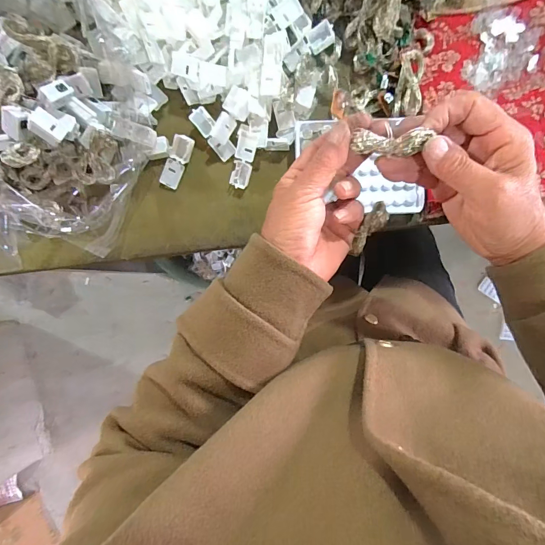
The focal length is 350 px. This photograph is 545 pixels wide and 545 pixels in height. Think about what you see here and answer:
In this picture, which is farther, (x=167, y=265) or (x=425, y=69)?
(x=167, y=265)

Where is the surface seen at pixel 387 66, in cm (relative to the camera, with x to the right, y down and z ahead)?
(12.1, -21.2, 37.4)

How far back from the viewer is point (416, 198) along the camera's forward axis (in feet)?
1.16

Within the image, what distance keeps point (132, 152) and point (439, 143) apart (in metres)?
0.30

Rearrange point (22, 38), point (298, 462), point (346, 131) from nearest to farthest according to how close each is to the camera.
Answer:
1. point (298, 462)
2. point (346, 131)
3. point (22, 38)

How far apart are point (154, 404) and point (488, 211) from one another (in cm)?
28.7

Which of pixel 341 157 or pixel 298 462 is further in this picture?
pixel 341 157

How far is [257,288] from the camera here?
25.8 centimetres

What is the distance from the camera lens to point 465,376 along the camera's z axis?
0.24 meters

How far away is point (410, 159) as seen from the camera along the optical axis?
0.26 m

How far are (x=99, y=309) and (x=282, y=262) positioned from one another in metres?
1.03

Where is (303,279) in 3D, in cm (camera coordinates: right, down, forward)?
(2.3, 0.6, 25.6)

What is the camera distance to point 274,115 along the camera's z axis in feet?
1.23

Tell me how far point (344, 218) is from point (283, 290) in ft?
0.24

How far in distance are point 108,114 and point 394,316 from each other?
0.37 meters

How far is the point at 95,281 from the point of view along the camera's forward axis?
3.641ft

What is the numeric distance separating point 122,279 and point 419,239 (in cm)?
90.1

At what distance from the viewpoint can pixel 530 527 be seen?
0.11 metres

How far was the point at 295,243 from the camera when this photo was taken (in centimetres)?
25.5

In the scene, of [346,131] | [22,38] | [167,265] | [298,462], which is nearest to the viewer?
[298,462]

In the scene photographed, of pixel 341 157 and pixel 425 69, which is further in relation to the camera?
pixel 425 69

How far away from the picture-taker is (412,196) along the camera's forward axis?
0.35 metres

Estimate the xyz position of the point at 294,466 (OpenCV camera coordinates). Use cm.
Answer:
(1.3, 11.9, 20.2)
